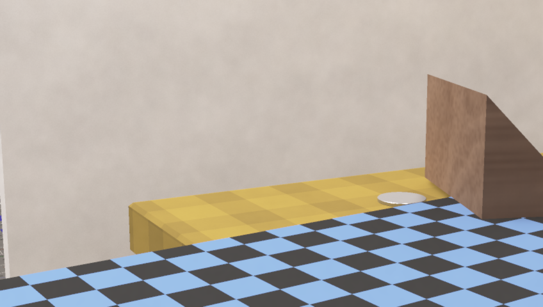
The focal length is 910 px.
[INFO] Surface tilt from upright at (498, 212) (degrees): 0
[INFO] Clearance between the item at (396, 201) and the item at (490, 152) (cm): 1.2
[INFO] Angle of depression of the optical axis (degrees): 11
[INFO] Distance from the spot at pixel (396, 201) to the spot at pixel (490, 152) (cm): 6.1
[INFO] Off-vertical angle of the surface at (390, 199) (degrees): 88
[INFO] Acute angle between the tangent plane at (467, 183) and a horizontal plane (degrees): 90
